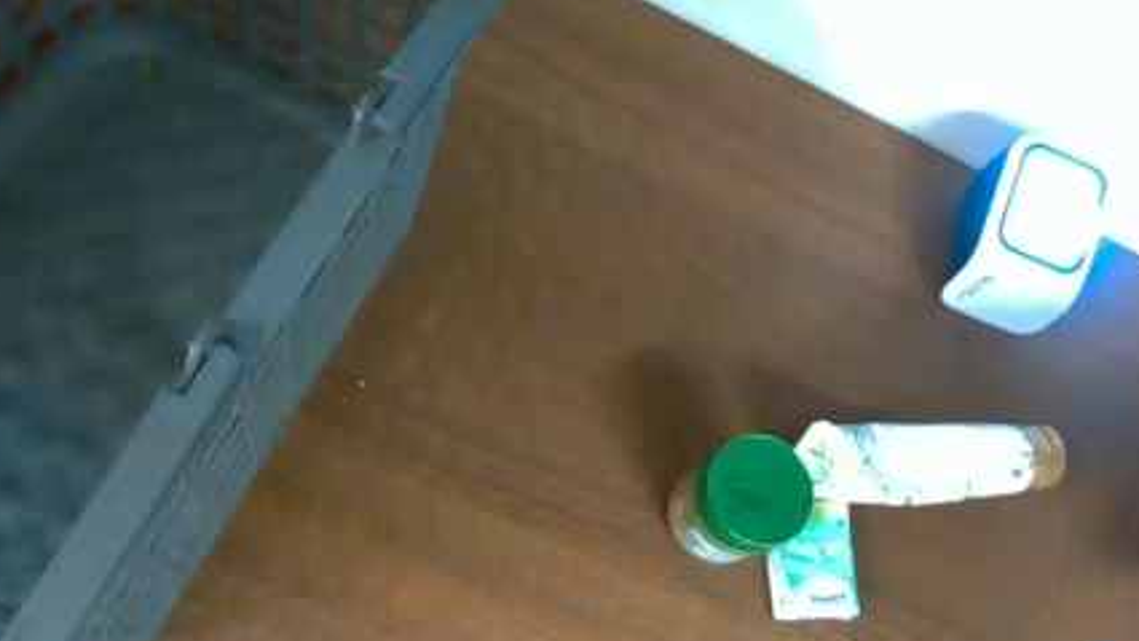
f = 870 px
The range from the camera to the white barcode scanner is 25.1 inches.
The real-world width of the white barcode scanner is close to 4.0 inches.
